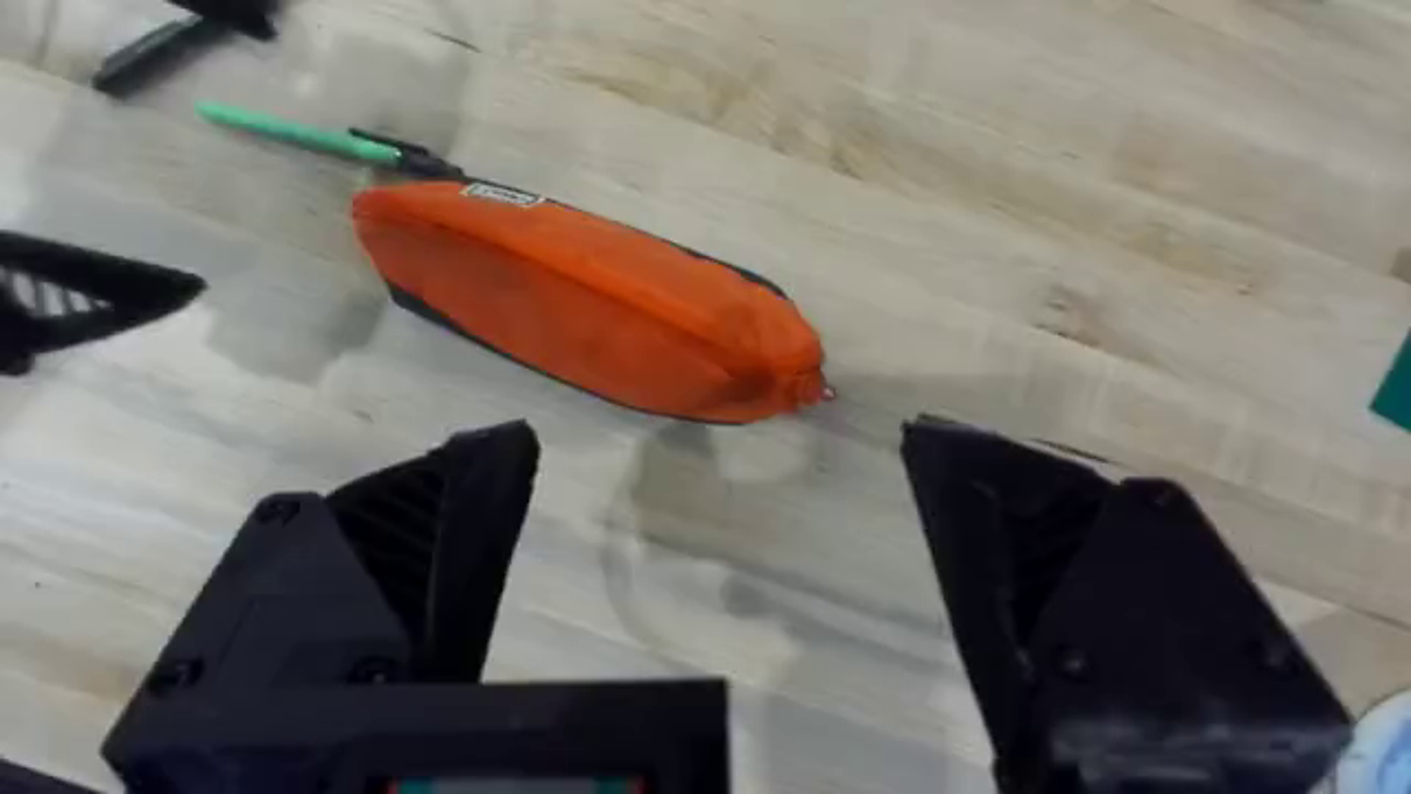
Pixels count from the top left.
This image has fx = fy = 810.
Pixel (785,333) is 0.06 m above the tabletop.
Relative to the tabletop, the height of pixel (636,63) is 0.00 m.
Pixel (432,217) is 0.08 m above the tabletop.
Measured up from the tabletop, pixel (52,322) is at 0.15 m.
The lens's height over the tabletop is 0.44 m.
